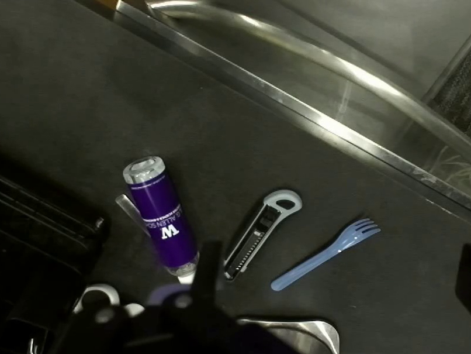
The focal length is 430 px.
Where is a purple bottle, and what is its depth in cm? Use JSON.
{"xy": [160, 220], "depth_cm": 53.6}
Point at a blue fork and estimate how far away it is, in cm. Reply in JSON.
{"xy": [324, 255], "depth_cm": 60.9}
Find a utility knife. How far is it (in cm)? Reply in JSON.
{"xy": [260, 234], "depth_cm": 58.4}
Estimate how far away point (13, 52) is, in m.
0.512
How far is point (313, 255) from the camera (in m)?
0.623
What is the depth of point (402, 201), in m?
0.566
